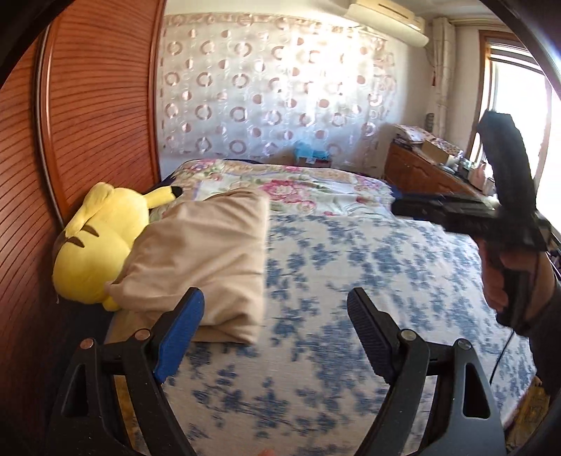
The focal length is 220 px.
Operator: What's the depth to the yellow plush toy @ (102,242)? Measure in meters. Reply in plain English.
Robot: 0.38 meters.
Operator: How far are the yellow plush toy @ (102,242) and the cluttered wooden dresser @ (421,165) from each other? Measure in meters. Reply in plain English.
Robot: Best guess: 2.06 meters.
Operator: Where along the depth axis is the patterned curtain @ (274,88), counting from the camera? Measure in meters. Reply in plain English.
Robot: Somewhere near 1.50 meters.
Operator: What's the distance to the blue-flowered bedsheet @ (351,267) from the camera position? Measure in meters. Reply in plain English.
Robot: About 0.28 meters from the camera.
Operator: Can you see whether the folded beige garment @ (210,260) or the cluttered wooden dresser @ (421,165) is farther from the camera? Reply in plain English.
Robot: The cluttered wooden dresser is further.
